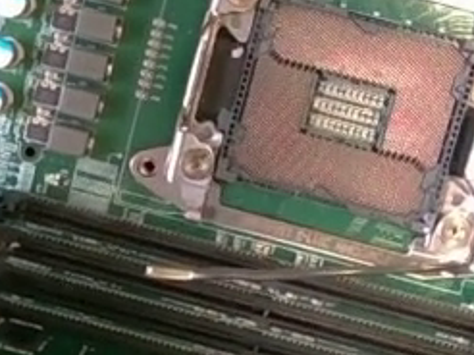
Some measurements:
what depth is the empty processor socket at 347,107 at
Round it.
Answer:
0.20 m, roughly.
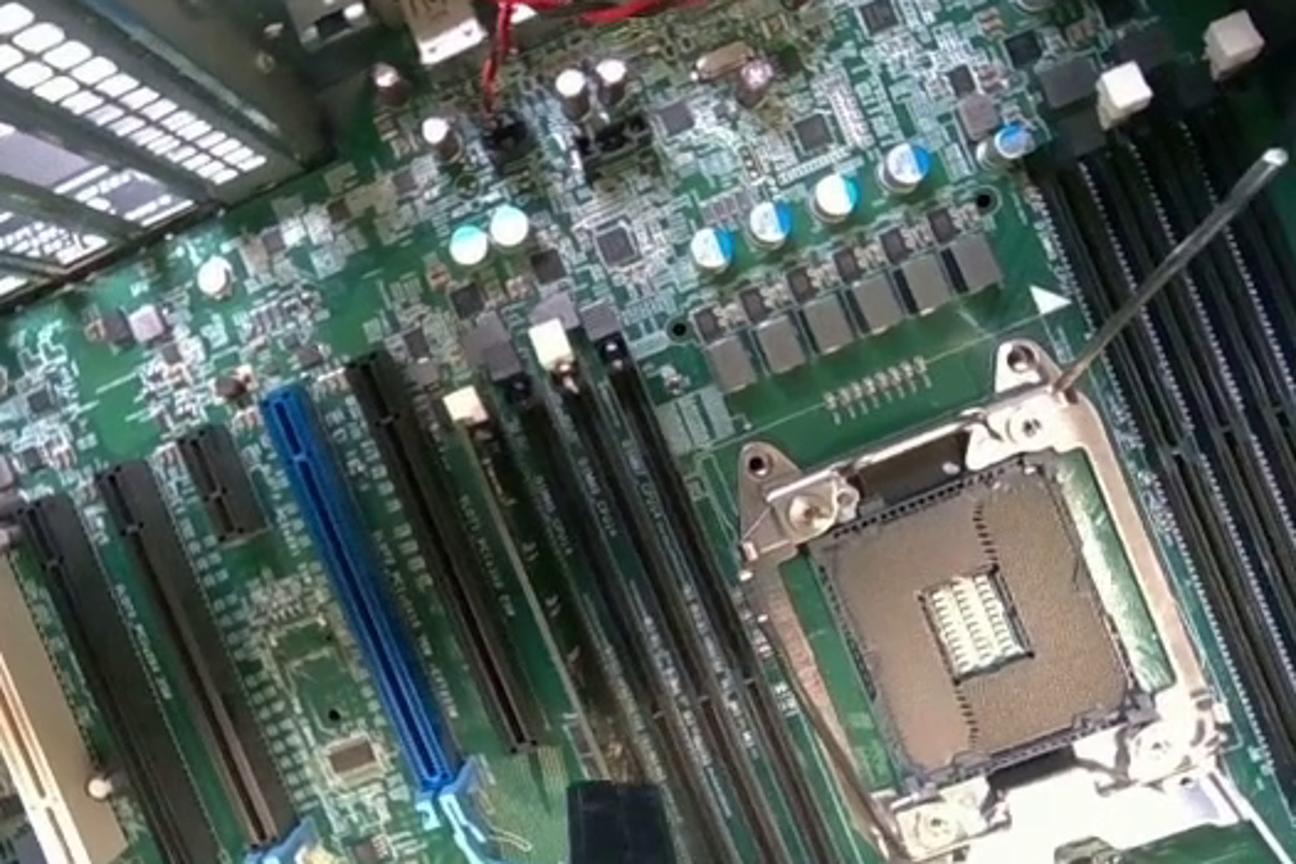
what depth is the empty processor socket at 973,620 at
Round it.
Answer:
0.20 m, roughly.
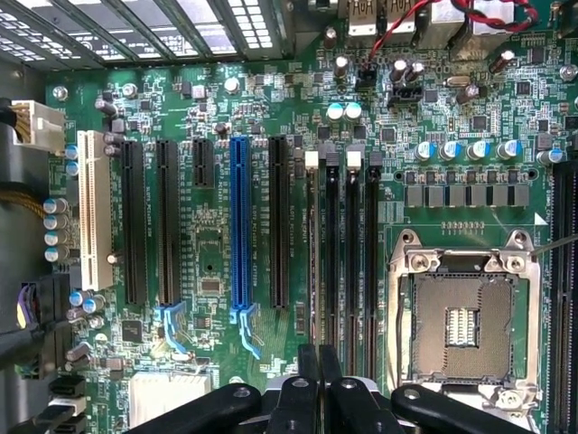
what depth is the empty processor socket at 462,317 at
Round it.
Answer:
0.19 m, roughly.
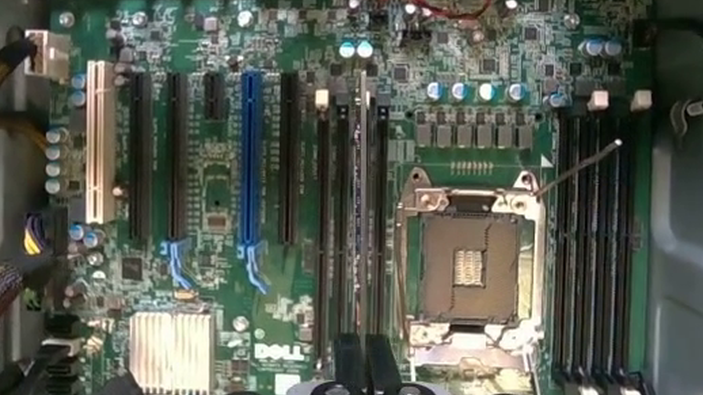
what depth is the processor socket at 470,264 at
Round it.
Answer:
0.28 m, roughly.
